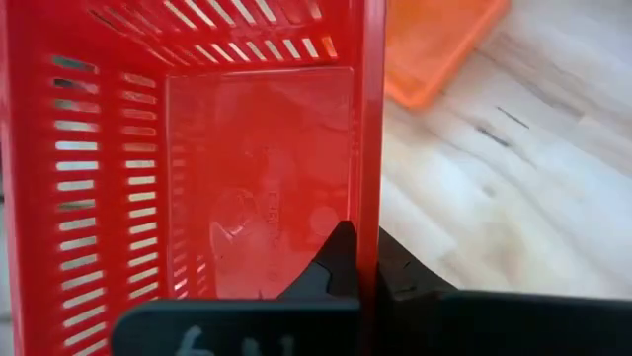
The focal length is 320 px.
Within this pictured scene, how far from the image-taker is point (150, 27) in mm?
147

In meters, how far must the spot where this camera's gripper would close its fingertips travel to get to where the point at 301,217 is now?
0.068

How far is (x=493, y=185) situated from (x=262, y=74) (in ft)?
0.624

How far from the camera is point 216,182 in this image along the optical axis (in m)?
0.185

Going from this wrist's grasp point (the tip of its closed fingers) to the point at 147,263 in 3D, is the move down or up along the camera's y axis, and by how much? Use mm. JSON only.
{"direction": "down", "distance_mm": 29}

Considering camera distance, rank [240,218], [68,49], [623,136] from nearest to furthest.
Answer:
1. [68,49]
2. [240,218]
3. [623,136]

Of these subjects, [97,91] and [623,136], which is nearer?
[97,91]

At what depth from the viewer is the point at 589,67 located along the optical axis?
0.771ft

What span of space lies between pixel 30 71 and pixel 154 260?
0.358 ft

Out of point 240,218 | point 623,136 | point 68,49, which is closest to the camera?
point 68,49

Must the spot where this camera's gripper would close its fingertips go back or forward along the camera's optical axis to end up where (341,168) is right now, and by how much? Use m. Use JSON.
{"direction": "forward", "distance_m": 0.060}

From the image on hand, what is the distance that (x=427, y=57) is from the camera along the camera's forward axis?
28.2 cm

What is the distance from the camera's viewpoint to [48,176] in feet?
0.435

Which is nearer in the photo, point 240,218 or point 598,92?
point 240,218

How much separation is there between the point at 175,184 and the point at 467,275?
0.707ft

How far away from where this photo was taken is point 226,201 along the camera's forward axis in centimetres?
18.4

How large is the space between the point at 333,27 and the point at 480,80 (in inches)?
6.98

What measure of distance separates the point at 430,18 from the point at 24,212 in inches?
12.53

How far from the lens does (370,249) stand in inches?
2.81

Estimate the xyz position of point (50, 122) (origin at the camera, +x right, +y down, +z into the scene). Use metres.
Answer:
(-0.113, -0.024, 0.133)

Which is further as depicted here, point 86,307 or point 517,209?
point 517,209

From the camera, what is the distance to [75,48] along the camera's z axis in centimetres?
14.2

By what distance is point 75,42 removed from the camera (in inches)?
5.55

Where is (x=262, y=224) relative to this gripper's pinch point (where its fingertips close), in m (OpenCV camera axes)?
(-0.042, 0.007, 0.071)

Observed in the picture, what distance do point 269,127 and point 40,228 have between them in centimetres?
11.1

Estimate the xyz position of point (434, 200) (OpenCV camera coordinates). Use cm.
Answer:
(9.5, 1.7, 25.8)

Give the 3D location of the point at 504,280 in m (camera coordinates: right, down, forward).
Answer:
(0.135, 0.073, 0.229)
